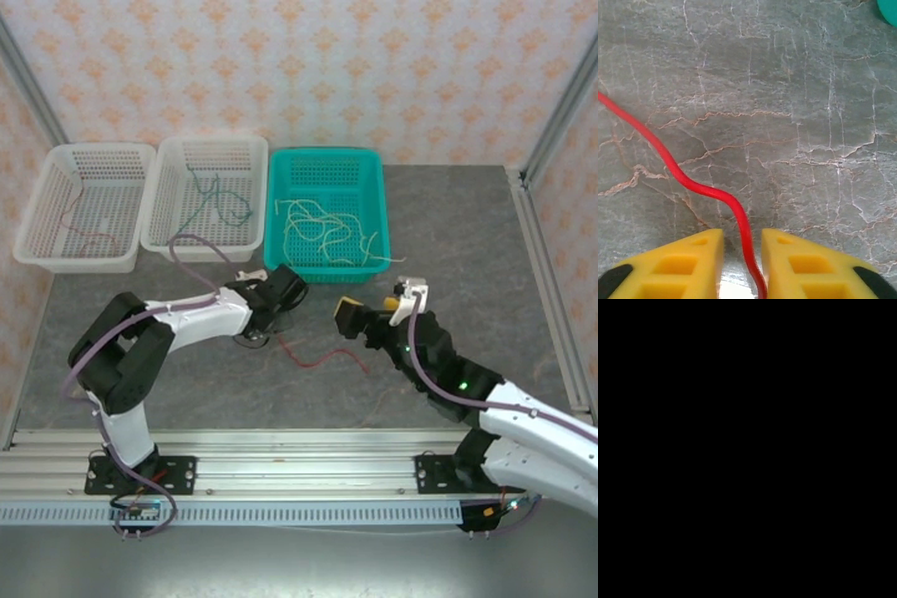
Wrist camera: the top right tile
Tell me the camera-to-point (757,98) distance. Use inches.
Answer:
4.1 inches.
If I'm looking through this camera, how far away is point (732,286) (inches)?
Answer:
4.2 inches.
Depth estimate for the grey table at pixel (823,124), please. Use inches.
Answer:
4.3 inches.
